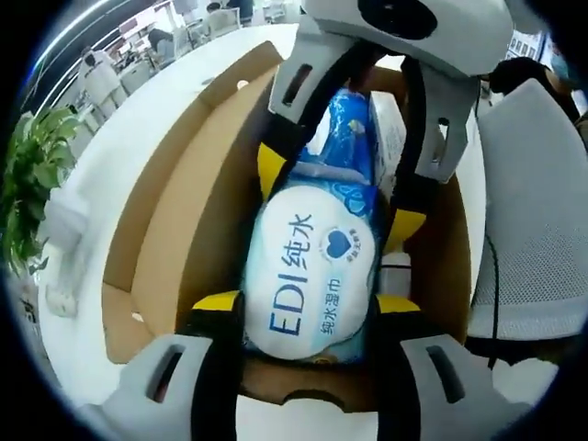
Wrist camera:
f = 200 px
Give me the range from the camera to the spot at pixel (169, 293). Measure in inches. 3.4 inches
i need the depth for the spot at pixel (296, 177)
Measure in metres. 0.151 metres
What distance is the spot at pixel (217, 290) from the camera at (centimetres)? 11.0 centimetres
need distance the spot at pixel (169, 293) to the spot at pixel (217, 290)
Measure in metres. 0.033 metres
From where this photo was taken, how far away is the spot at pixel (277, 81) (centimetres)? 9.2 centimetres
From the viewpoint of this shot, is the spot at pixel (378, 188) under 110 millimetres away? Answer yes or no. no
